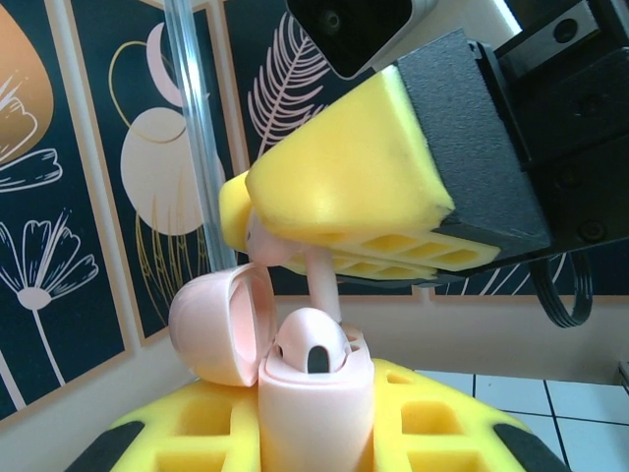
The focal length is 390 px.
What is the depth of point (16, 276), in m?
0.509
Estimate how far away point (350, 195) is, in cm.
7.2
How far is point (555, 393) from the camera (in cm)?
56.0
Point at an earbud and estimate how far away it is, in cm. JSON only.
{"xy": [311, 341], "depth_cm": 7.4}
